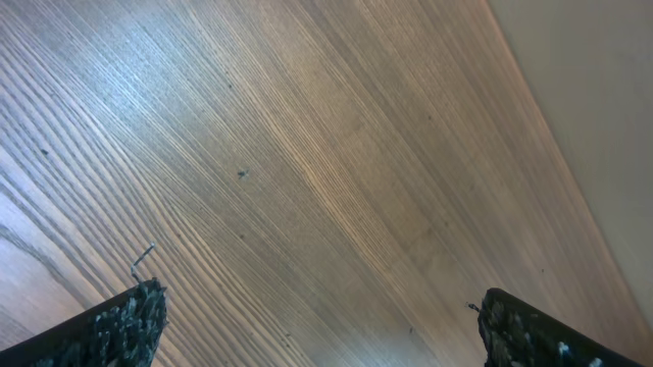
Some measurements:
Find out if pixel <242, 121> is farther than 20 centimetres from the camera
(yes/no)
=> yes
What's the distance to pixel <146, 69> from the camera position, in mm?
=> around 310 millimetres
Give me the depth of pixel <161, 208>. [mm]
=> around 316 millimetres
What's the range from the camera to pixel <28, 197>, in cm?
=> around 27.7 centimetres
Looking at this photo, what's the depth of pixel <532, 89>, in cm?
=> around 51.7 centimetres
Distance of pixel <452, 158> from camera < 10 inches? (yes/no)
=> no
